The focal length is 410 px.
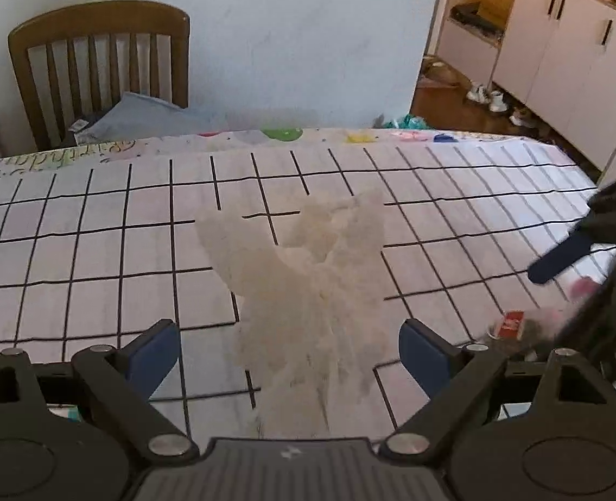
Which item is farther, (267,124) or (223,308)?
(267,124)

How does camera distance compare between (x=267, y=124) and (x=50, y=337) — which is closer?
(x=50, y=337)

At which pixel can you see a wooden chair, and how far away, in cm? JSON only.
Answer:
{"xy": [99, 62], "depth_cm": 79.3}

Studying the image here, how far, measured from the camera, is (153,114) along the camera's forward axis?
78.3 cm

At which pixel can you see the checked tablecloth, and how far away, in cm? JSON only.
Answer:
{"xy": [23, 257], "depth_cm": 25.6}

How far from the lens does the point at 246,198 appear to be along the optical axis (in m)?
0.33

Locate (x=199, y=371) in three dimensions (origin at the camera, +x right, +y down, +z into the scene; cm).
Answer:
(-6.2, 7.2, 22.5)

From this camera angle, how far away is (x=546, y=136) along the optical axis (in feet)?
6.72

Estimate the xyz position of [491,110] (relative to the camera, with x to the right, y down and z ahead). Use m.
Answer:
(1.154, -0.852, 2.243)

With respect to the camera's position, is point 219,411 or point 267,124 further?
point 267,124

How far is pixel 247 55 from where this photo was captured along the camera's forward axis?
0.97m

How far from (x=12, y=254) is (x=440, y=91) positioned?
2.60m

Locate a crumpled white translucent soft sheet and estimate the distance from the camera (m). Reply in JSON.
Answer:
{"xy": [305, 290], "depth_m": 0.195}

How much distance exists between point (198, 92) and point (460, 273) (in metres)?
0.92

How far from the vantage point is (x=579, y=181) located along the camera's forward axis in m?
0.43

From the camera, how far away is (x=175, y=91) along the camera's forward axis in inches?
32.11

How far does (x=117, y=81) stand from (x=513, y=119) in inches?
88.24

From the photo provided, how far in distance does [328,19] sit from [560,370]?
1.09m

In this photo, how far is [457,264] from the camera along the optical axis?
1.016 ft

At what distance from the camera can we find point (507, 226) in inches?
13.83
